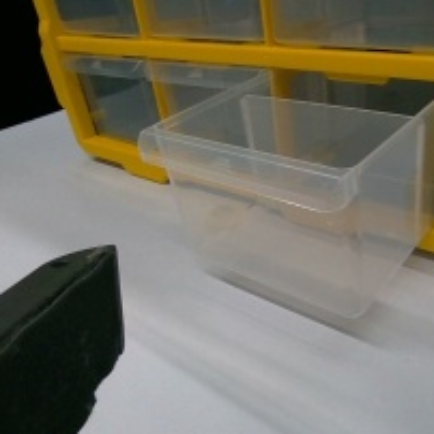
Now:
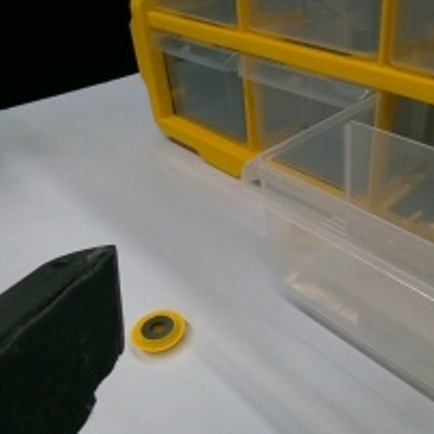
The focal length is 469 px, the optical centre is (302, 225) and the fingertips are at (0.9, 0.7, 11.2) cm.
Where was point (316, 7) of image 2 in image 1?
[216, 14]
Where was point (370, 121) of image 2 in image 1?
[266, 95]
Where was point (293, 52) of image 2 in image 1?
[192, 49]
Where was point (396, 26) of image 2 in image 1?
[275, 9]
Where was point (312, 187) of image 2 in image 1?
[204, 141]
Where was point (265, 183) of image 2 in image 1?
[163, 147]
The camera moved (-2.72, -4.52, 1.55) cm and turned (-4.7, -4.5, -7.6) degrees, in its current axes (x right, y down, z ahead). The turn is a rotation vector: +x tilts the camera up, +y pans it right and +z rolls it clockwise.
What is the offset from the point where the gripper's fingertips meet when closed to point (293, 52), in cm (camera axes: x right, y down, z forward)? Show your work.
Match in image 1: (192, 49)
Lens distortion: small
Without the rotation = (192, 49) rotated by (4.7, 4.5, 7.6) degrees = (254, -5)
Shift in y = -5 - 52 = -57 px
Pixels from centre = -5 - 225 = -230 px
Depth = (focal length * move down - pixels from centre * move ahead) / shift = (469 * (-4.52) - (-230) * 1.55) / (-57) = (-2119.88 - (-356.5)) / (-57) = -1763.38 / (-57) = 30.9 cm
Right of the camera = (x - centre x) * depth / focal length = (293 - 302) * 30.9 / 469 = -0.6 cm
Down from the camera = (y - centre y) * depth / focal length = (52 - 225) * 30.9 / 469 = -11.4 cm
From the fingertips = (right, down, depth) - fingertips = (-0.6, -11.4, 30.9) - (0.9, 0.7, 11.2) = (-1.5, -12.1, 19.7) cm
Would closing now pinch that exact spot? no
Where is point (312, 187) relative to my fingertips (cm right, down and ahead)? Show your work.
Match in image 1: (204, 141)
Lens distortion: small
Without the rotation = (204, 141) rotated by (4.7, 4.5, 7.6) degrees = (255, 92)
Shift in y = 92 - 187 = -95 px
Pixels from centre = 92 - 225 = -133 px
Depth = (focal length * move down - pixels from centre * move ahead) / shift = (469 * (-4.52) - (-133) * 1.55) / (-95) = (-2119.88 - (-206.15)) / (-95) = -1913.73 / (-95) = 20.1 cm
Right of the camera = (x - centre x) * depth / focal length = (312 - 302) * 20.1 / 469 = 0.4 cm
Down from the camera = (y - centre y) * depth / focal length = (187 - 225) * 20.1 / 469 = -1.6 cm
From the fingertips = (right, down, depth) - fingertips = (0.4, -1.6, 20.1) - (0.9, 0.7, 11.2) = (-0.5, -2.3, 8.9) cm
Would closing now pinch that exact spot? no
